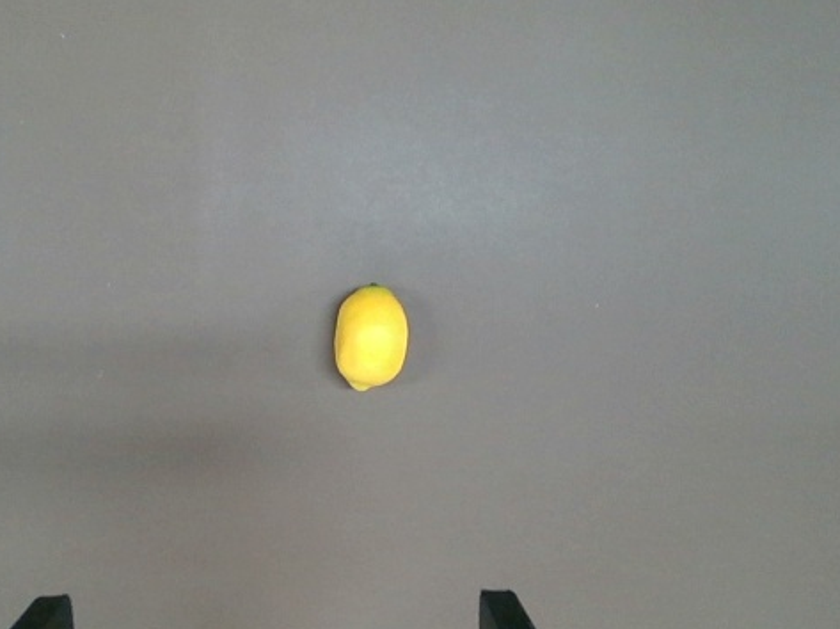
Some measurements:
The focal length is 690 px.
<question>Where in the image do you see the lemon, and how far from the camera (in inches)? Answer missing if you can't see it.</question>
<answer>(372, 334), 22 in</answer>
